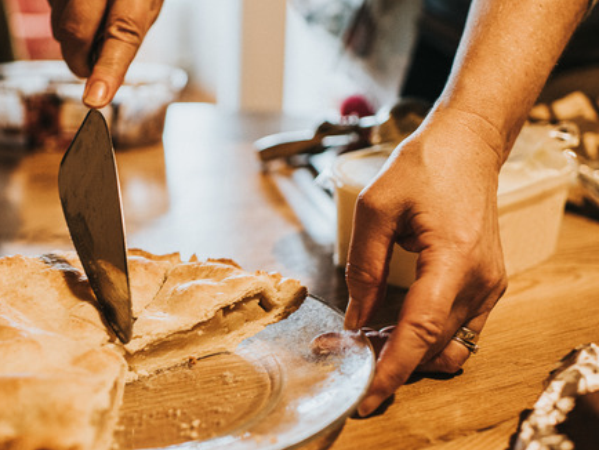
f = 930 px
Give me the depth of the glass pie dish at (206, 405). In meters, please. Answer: Around 0.450 m.
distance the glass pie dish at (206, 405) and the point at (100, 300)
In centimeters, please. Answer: Close to 10.0 cm.
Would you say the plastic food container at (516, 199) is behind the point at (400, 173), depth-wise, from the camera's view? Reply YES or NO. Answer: YES
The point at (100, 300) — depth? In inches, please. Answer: Roughly 20.3 in.
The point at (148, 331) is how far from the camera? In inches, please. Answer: The depth is 19.4 in.
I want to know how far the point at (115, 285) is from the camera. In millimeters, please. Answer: It's 509 mm away.
